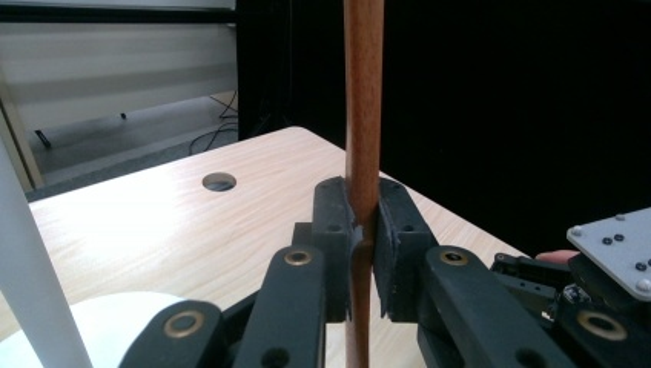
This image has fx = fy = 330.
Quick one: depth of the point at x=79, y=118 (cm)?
130.4 centimeters from the camera.
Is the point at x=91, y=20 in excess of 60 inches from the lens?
No.
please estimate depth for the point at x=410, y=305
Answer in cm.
Around 8.1 centimeters.
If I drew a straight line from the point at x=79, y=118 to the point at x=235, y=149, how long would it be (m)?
It comes to 1.102 meters.
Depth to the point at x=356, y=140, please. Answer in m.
Roughly 0.085 meters from the viewpoint.
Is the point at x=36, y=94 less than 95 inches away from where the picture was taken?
Yes.
